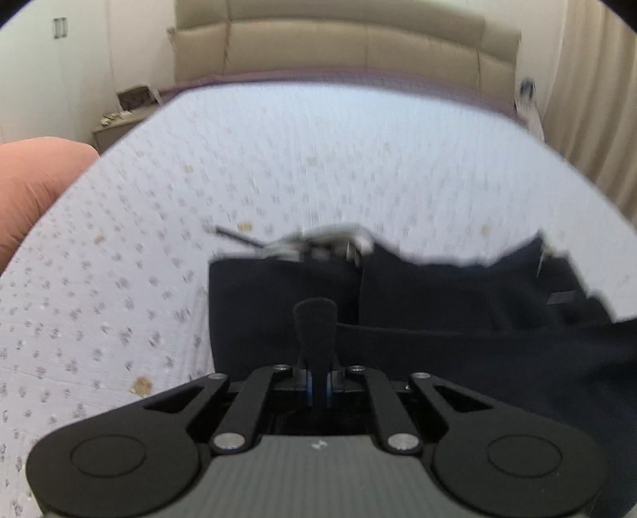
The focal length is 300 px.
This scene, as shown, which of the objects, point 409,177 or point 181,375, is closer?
point 181,375

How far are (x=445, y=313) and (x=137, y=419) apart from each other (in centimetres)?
22.1

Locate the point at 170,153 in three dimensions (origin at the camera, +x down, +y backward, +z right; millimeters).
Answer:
(-275, -532, -315)

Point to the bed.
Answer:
[278, 159]

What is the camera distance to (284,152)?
0.535 metres

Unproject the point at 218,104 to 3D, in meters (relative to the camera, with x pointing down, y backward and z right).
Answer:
(-0.607, -0.842, -0.341)

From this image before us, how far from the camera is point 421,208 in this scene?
42.1 cm

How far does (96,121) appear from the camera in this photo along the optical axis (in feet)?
3.843

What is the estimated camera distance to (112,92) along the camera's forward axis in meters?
1.231

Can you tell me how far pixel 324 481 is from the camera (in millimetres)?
49

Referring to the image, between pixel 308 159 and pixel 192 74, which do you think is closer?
pixel 308 159

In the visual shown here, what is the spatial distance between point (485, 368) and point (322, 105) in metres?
0.927

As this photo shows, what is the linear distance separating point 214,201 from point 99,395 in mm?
303

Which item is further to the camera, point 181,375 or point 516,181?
point 516,181

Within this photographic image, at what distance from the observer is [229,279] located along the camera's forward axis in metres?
0.220

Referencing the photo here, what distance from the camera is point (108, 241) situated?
324 millimetres

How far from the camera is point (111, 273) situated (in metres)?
0.286

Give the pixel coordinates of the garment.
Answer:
[457, 318]

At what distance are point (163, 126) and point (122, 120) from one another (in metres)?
0.900
